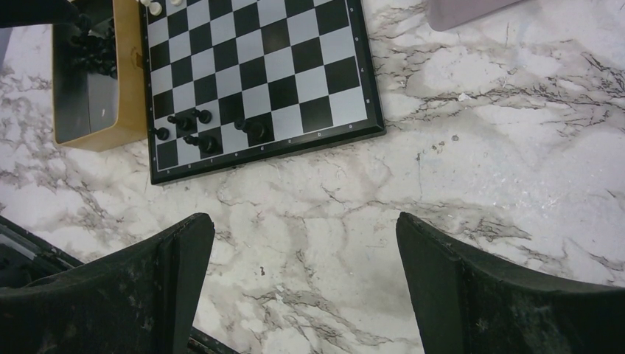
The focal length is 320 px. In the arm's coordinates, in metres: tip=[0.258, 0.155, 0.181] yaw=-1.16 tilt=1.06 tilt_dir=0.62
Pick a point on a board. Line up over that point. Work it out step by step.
Board: pixel (261, 62)
Going straight down, the gripper lands at: (371, 222)
Gap right in the picture ≈ -0.106 m
Gap up in the picture ≈ 0.170 m
Picture right, in the arm's axes = (cos(yaw), sin(yaw)) = (cos(-1.16), sin(-1.16)) = (0.399, -0.917)
Picture up, in the arm's axes = (-sin(yaw), cos(yaw)) = (0.917, 0.399)
Move = gap right * picture right + gap up * picture up = -0.106 * (0.399, -0.917) + 0.170 * (0.917, 0.399) = (0.114, 0.165) m
Goal = tip + move = (0.258, 0.155) + (0.114, 0.165) = (0.372, 0.320) m
Distance to move = sqrt(0.114^2 + 0.165^2) = 0.201 m
Lined up before moving (within 0.02 m)? 0.201 >= 0.02, so no
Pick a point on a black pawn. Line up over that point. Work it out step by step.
Black pawn: pixel (203, 114)
Going straight down, the gripper lands at: (371, 222)
Gap right in the picture ≈ -0.179 m
Gap up in the picture ≈ 0.122 m
Picture right, in the arm's axes = (cos(yaw), sin(yaw)) = (cos(-1.16), sin(-1.16)) = (0.399, -0.917)
Picture up, in the arm's axes = (-sin(yaw), cos(yaw)) = (0.917, 0.399)
Move = gap right * picture right + gap up * picture up = -0.179 * (0.399, -0.917) + 0.122 * (0.917, 0.399) = (0.040, 0.213) m
Goal = tip + move = (0.258, 0.155) + (0.040, 0.213) = (0.298, 0.368) m
Distance to move = sqrt(0.040^2 + 0.213^2) = 0.217 m
Lined up before moving (within 0.02 m)? 0.217 >= 0.02, so no
